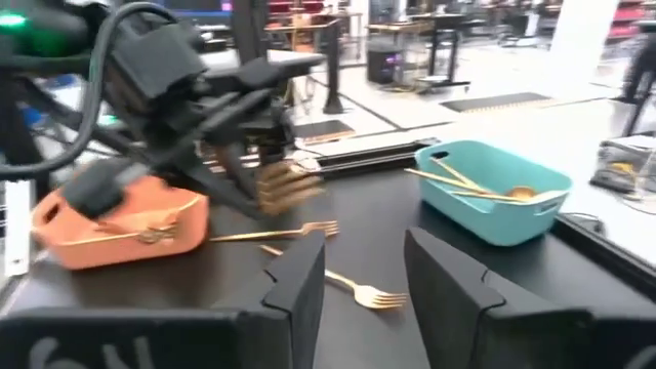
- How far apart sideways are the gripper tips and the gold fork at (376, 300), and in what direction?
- That's 3.9 centimetres right.
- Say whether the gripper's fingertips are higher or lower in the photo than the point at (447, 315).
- The gripper's fingertips are higher in the photo.
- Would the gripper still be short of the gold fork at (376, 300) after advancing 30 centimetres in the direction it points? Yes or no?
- No
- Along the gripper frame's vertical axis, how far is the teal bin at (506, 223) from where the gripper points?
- Shift 14.4 centimetres down.
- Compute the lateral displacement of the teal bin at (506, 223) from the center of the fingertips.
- Estimate: 21.7 centimetres right.
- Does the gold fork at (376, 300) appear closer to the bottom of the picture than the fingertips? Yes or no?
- Yes.
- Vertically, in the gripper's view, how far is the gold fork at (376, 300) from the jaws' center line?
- Around 20.0 centimetres down, I think.
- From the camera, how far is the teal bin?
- Maybe 43.5 centimetres.
